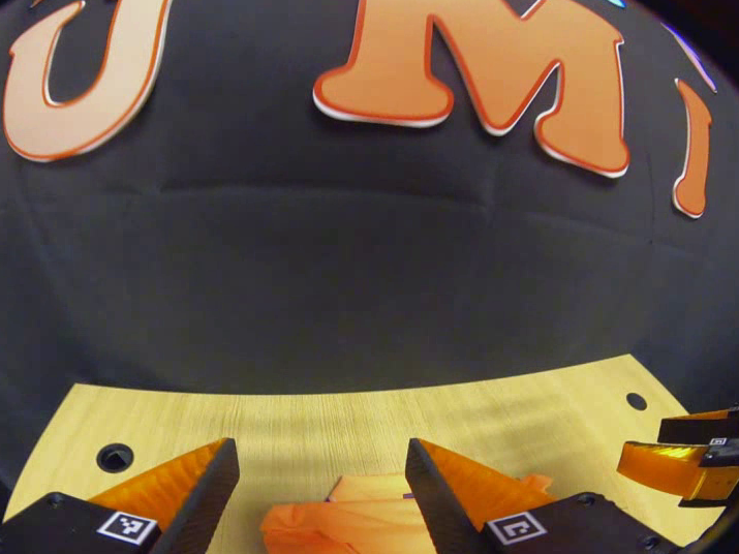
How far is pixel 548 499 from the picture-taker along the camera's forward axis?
74 mm

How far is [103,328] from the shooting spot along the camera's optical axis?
34.4cm

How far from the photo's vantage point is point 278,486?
11.19 inches

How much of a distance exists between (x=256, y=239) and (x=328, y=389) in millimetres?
269

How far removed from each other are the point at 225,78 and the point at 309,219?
0.185 m

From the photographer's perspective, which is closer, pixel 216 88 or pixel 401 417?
pixel 216 88

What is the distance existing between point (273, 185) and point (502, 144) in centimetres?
23.7

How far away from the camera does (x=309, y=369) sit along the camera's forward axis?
424 mm

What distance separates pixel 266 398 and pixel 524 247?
41.3cm

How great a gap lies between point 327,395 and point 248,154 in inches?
14.54

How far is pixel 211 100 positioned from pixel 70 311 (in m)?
0.372

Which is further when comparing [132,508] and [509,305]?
[509,305]

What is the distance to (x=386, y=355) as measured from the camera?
429 millimetres

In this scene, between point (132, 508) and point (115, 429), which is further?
point (115, 429)

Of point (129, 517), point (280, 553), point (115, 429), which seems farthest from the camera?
point (115, 429)

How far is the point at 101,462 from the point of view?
24.9 centimetres

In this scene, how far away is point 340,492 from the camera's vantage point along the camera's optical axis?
0.921ft

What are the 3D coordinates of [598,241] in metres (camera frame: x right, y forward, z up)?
(0.320, 0.376, 0.065)

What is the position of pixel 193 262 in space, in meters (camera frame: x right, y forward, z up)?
(-0.189, 0.322, 0.022)

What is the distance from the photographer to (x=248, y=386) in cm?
42.8

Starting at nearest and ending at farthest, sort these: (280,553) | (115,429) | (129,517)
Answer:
1. (129,517)
2. (280,553)
3. (115,429)

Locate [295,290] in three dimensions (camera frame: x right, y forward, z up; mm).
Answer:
(-82, 359, -17)

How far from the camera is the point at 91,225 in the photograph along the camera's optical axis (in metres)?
0.275
